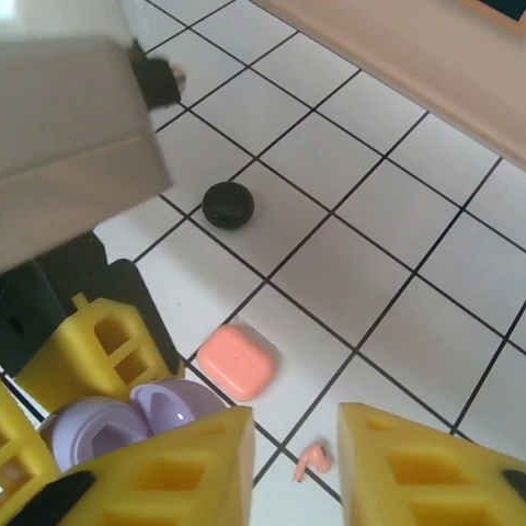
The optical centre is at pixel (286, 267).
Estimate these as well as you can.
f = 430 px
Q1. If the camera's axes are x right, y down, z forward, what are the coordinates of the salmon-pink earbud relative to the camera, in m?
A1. 0.021, 0.139, 0.318

